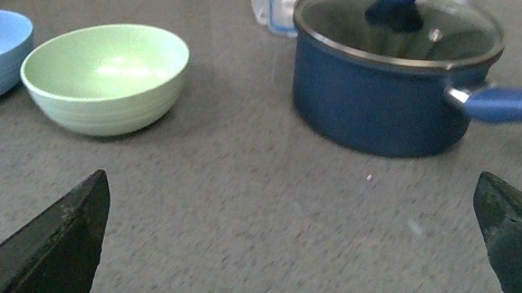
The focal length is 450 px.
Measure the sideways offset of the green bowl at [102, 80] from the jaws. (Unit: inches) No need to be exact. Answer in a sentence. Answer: The sideways correction needed to align the end effector with the green bowl at [102, 80] is 6 inches to the left.
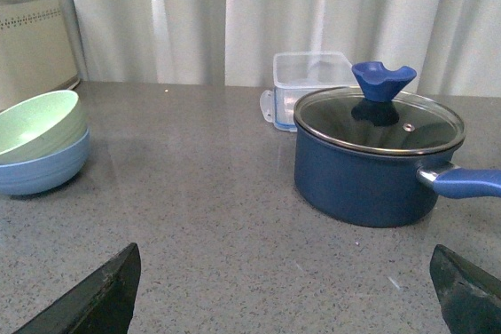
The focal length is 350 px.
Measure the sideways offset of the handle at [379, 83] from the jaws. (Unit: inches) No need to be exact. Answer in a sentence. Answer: The sideways correction needed to align the end effector with the handle at [379, 83] is 4 inches to the right.
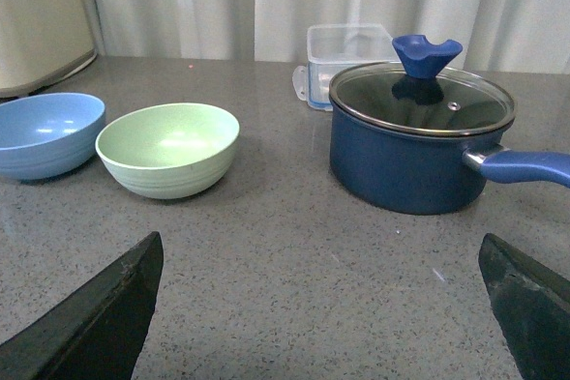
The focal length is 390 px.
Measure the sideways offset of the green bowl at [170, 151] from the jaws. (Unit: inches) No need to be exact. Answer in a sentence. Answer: The sideways correction needed to align the end effector with the green bowl at [170, 151] is 5 inches to the left.
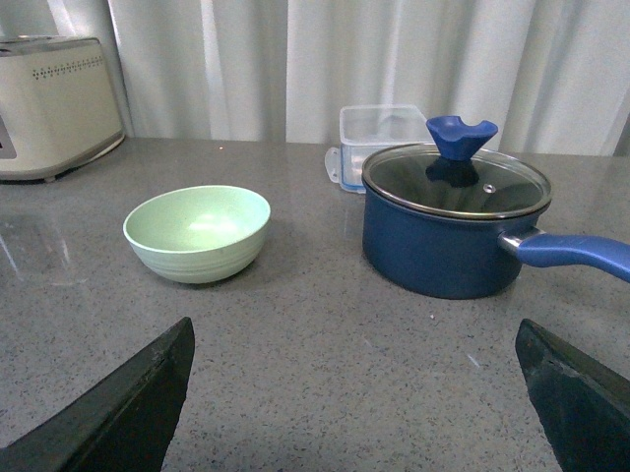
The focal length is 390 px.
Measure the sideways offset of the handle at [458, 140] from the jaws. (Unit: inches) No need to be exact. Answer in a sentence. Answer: The sideways correction needed to align the end effector with the handle at [458, 140] is 4 inches to the right.
